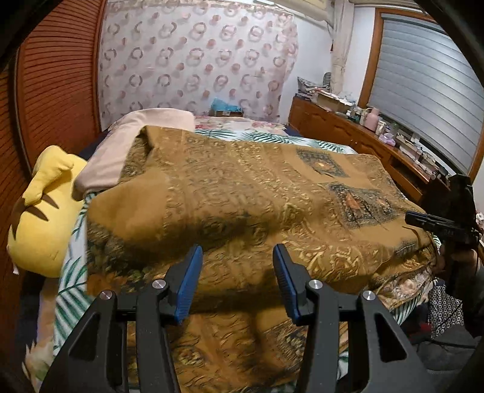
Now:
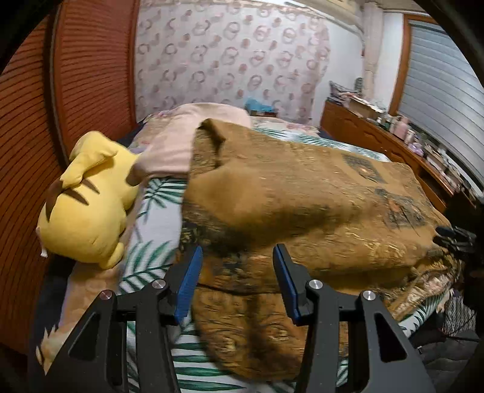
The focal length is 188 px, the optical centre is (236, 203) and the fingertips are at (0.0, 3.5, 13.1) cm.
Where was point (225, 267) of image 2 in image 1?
[128, 286]
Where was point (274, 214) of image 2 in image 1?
[174, 227]
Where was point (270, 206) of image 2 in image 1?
[169, 218]
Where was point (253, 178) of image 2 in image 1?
[158, 189]
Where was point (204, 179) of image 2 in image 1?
[105, 195]
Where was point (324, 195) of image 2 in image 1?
[249, 200]
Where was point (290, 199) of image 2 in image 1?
[195, 208]
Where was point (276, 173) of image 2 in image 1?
[196, 178]
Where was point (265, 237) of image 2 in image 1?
[168, 252]
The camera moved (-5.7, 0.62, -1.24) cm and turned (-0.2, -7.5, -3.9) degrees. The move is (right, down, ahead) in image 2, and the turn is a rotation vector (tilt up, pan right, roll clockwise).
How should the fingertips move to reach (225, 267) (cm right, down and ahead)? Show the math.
In image 1: (128, 286)
Lens distortion: too large to triangulate
Estimated depth ≈ 13.0 cm
Right of the camera ≈ -0.8 cm
Down from the camera ≈ 4.7 cm
Offset = (right, down, depth) - fingertips = (-0.8, 4.7, 13.0) - (0.0, 3.5, 13.1) = (-0.8, 1.2, -0.1) cm
Would closing now pinch that exact spot? maybe
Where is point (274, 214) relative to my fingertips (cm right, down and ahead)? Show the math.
In image 1: (174, 227)
Lens distortion: small
Corrected for the turn = (174, 227) rotated by (0.2, 7.5, 3.9) degrees = (199, 222)
Disparity in x = 199 - 274 = -75 px
Pixels from centre = 199 - 236 = -37 px
Depth = (focal length · move right - pixels from centre · move ahead) / disparity = (188 · (-5.7) - (-37) · (-1.24)) / (-75) = (-1071.6 - 45.88) / (-75) = -1117.48 / (-75) = 14.9 cm
Right of the camera = (x - centre x) · depth / focal length = (274 - 236) · 14.9 / 188 = 3.0 cm
Down from the camera = (y - centre y) · depth / focal length = (214 - 203) · 14.9 / 188 = 0.9 cm
Offset = (right, down, depth) - fingertips = (3.0, 0.9, 14.9) - (0.0, 3.5, 13.1) = (3.0, -2.6, 1.8) cm
Would closing now pinch that exact spot? no
